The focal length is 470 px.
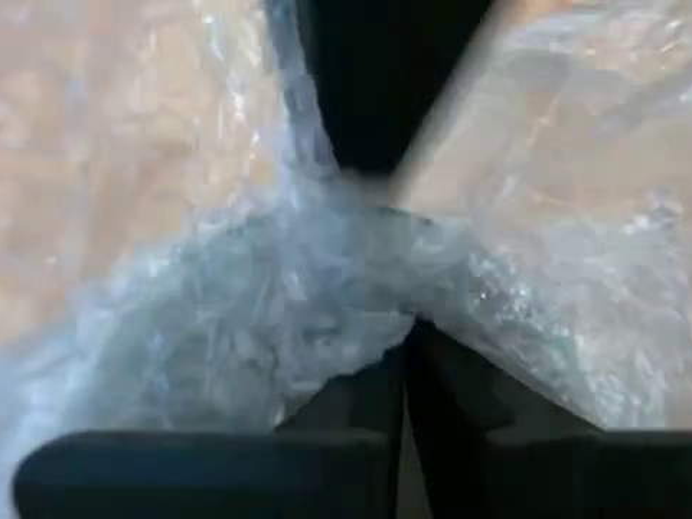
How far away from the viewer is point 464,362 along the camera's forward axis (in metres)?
0.08

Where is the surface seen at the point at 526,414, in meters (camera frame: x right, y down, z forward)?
(0.024, 0.021, 0.062)

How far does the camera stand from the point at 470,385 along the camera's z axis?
7.0 cm

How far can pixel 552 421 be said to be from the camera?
0.195 feet

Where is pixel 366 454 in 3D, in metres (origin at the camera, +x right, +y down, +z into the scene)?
(0.002, 0.014, 0.034)

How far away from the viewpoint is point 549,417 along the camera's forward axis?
0.06 metres

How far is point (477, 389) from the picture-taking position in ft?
0.23

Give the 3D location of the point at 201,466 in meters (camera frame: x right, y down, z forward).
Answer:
(-0.010, 0.015, 0.034)

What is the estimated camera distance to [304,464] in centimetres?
3.4

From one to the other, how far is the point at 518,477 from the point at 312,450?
0.092 feet

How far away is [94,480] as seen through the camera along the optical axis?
1.36 inches

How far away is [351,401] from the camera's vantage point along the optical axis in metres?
0.07

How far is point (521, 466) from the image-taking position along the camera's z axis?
49 mm
